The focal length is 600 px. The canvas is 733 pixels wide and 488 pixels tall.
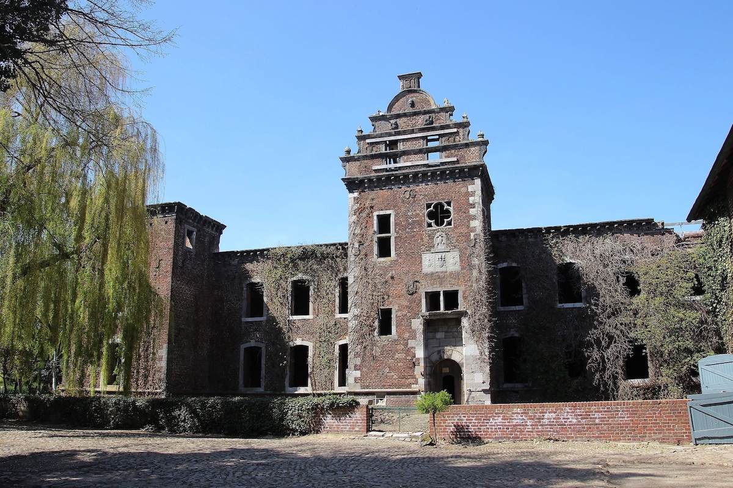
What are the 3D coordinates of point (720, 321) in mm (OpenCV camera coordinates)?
(10933, 2387, 18453)

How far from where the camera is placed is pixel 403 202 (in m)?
22.3

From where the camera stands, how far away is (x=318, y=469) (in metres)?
11.5

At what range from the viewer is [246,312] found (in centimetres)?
2658

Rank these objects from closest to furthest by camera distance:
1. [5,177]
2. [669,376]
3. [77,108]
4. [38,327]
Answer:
[77,108]
[5,177]
[38,327]
[669,376]

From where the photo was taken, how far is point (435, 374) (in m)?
21.6

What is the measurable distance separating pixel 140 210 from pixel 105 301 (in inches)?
107

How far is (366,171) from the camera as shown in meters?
22.9

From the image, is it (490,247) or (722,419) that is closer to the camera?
(722,419)

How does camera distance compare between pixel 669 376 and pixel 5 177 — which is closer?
pixel 5 177

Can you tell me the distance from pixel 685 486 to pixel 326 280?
58.8 ft

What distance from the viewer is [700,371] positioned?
47.4ft

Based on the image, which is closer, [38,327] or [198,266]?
[38,327]

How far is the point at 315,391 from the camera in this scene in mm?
24609

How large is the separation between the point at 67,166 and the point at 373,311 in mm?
11088

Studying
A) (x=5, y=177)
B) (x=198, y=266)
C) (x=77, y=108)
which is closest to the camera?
(x=77, y=108)

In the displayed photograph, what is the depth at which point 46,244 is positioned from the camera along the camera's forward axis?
14.5 metres

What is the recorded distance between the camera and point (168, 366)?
23.1 meters

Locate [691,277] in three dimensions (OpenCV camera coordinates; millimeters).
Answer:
(11428, 1193, 21031)

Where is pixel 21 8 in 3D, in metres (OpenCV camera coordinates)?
(-4.88, -3.33, 8.44)

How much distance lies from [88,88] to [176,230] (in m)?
11.7

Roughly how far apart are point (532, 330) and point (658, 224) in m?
6.24

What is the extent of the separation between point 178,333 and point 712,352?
1951 centimetres
